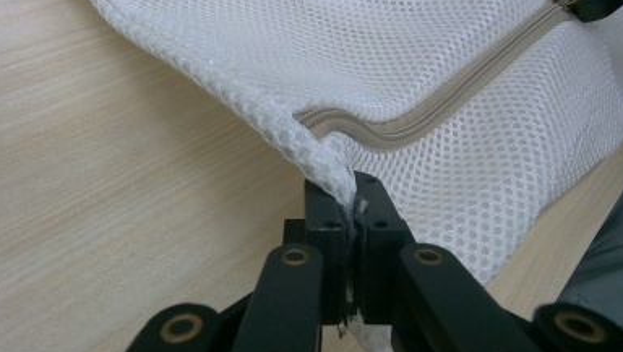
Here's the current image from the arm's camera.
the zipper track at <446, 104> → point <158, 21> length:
13.7 centimetres
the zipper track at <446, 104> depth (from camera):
16.9 centimetres
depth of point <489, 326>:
5.2 centimetres
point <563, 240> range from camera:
18.3 centimetres
